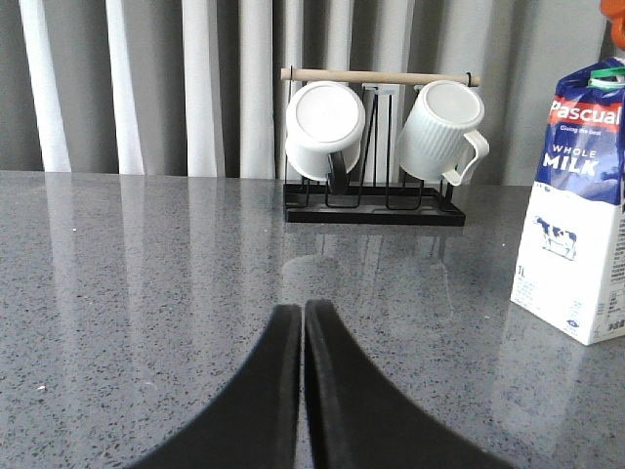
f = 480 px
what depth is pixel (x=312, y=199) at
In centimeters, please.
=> The depth of pixel (x=312, y=199) is 65.6 centimeters.
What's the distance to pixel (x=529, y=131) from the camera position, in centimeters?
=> Measured from the camera, pixel (x=529, y=131) is 80.2 centimeters away.
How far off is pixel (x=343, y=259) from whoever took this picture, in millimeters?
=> The camera sees pixel (x=343, y=259) at a depth of 489 millimeters.
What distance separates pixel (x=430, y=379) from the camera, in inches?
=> Pixel (x=430, y=379) sits 12.3 inches from the camera.
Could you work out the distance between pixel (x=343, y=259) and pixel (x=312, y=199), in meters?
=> The straight-line distance between pixel (x=343, y=259) and pixel (x=312, y=199) is 0.183 meters.
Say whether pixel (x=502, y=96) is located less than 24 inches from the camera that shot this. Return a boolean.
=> false
